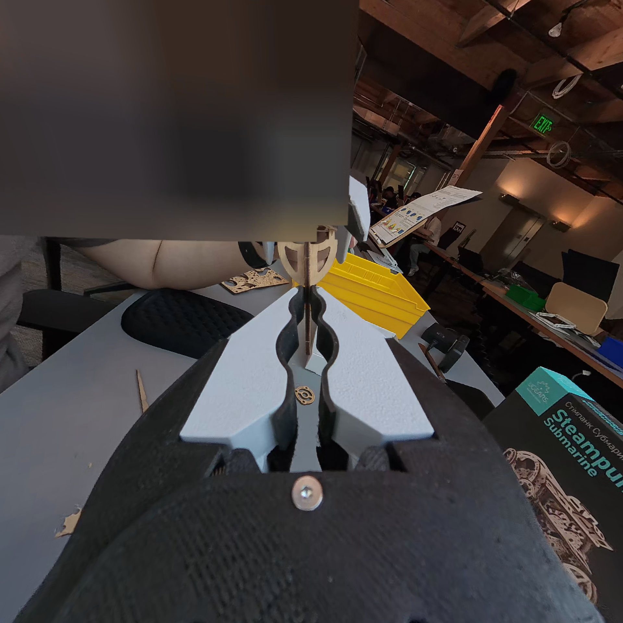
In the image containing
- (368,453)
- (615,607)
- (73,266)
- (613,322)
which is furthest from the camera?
(613,322)

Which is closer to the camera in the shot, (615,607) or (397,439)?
(397,439)

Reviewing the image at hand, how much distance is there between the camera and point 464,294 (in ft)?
16.131

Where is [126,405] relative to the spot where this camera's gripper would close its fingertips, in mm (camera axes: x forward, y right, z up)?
(109, -184, -107)

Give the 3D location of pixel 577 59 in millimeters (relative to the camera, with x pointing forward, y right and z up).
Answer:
(3284, 3345, 3162)

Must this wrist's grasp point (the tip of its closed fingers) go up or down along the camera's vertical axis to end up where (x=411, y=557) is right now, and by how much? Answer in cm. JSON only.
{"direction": "down", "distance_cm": 5.3}

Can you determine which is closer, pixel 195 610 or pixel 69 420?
pixel 195 610

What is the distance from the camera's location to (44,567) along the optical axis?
163mm

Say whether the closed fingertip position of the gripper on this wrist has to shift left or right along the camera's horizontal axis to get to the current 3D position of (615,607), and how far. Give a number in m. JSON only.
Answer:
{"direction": "right", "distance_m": 0.224}

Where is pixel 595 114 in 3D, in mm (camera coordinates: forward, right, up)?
(4046, 4402, 3056)

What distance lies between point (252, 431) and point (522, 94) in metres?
6.271

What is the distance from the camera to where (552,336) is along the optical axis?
4.950ft

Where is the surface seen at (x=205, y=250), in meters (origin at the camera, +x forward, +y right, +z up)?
(0.359, -0.145, 0.083)

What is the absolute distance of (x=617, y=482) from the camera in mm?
211

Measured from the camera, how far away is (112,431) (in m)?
0.238

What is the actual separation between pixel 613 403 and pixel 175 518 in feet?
6.473

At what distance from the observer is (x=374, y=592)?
0.039 metres

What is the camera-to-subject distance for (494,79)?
407.6 centimetres

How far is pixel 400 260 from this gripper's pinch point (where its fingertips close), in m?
4.714

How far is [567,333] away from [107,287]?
2.681 metres

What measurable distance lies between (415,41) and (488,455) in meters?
5.682

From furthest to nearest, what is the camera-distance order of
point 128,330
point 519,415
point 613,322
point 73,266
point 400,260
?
point 400,260, point 613,322, point 73,266, point 128,330, point 519,415

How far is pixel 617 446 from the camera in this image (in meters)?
0.218

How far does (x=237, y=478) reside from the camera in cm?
5.2

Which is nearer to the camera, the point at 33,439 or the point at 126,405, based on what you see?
the point at 33,439

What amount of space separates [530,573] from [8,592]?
264 millimetres

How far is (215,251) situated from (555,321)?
7.645ft
